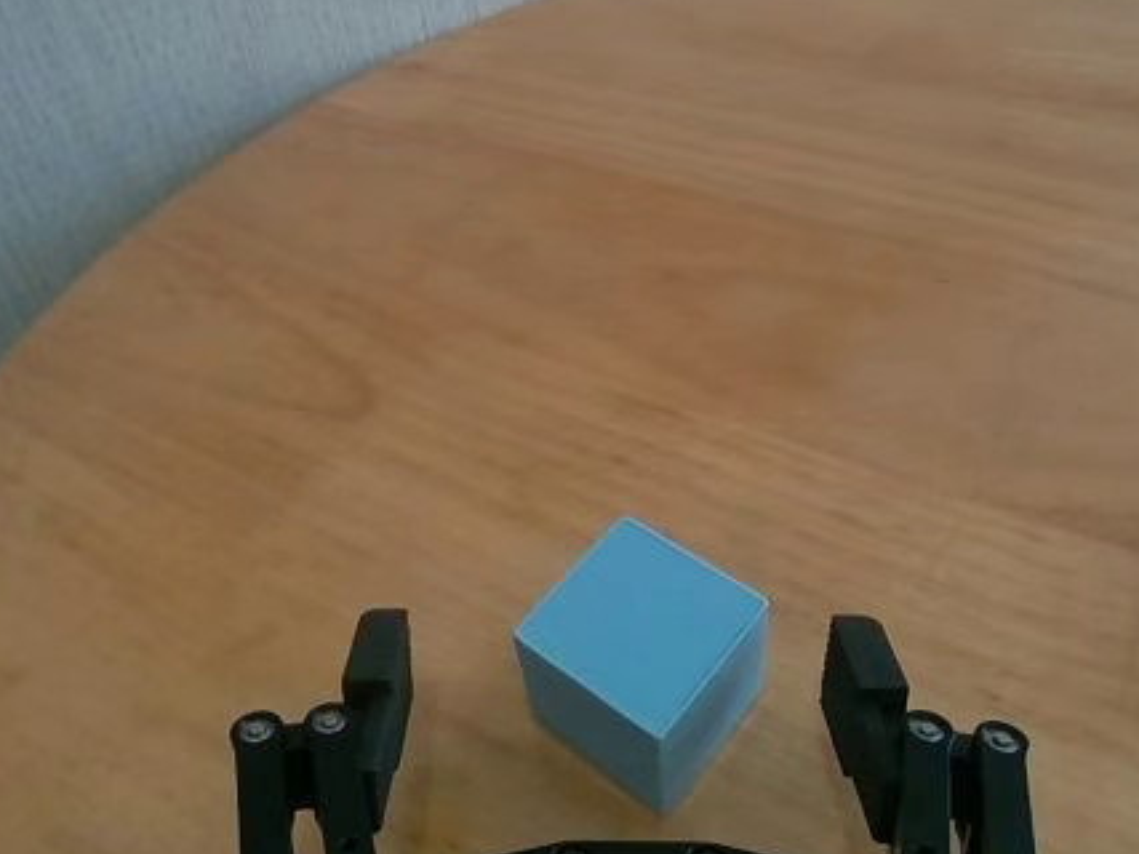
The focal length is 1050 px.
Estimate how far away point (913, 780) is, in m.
0.136
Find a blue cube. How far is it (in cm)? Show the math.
Location: (646, 647)
Endpoints: (577, 746), (710, 565)
Size in pixels = √((710 − 577)² + (746 − 565)²) = 225 px
True size ≈ 3.9 cm
Depth = focal length × true size / size in pixels = 1050 × 3.9 / 225 = 18.2 cm
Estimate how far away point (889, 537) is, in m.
0.211
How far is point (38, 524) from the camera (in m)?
0.236
